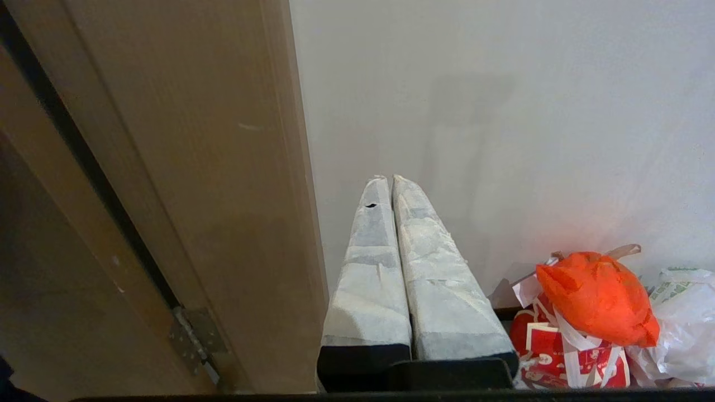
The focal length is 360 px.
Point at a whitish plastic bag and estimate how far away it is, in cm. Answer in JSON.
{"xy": [681, 359], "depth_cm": 74.6}
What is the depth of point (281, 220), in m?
0.508
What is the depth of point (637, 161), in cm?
68.8
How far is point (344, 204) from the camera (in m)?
0.707
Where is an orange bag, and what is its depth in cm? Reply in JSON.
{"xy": [594, 291], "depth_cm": 68.7}
